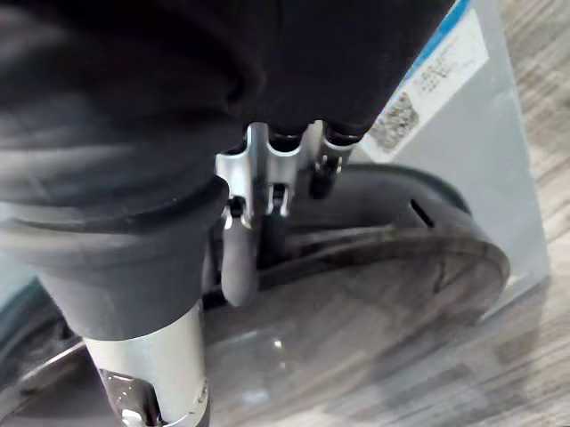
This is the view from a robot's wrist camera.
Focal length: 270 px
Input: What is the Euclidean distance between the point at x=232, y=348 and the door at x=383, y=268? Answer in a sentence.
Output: As the crow flies, the point at x=232, y=348 to the door at x=383, y=268 is 10.5 cm.
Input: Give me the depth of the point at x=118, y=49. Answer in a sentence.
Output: Relative to the camera, the point at x=118, y=49 sits at a depth of 3.8 cm.
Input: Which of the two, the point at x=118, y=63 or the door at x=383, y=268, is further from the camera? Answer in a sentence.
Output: Comparing the point at x=118, y=63 with the door at x=383, y=268, the object at greater depth is the door at x=383, y=268.
